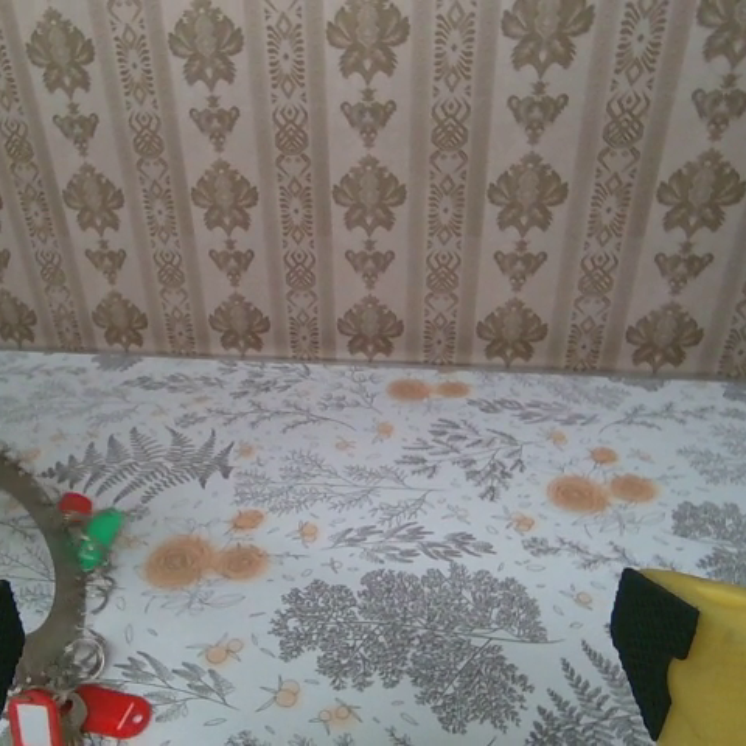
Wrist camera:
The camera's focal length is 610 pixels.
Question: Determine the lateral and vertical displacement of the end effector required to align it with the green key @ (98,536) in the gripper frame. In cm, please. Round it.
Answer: 14 cm left, 20 cm down

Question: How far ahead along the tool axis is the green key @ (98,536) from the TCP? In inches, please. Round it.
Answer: approximately 10 in

